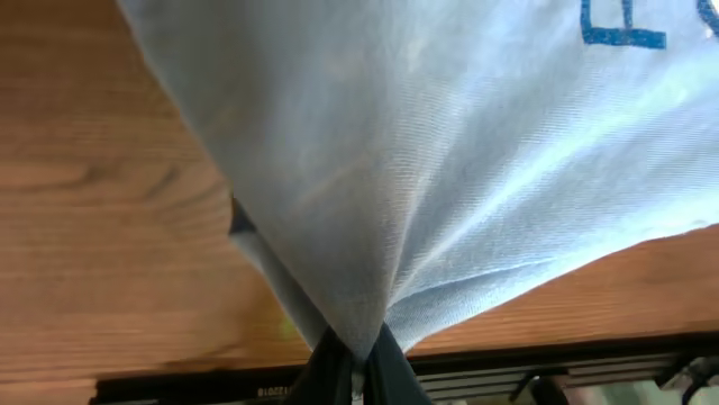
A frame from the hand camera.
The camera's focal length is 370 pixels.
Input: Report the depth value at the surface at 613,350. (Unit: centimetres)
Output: 36.7 centimetres
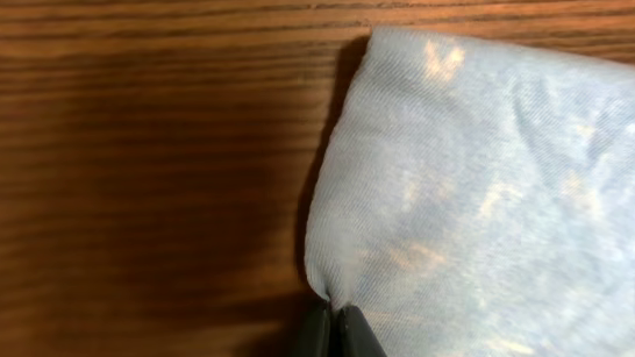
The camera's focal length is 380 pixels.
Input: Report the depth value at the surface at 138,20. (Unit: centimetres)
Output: 9.1 centimetres
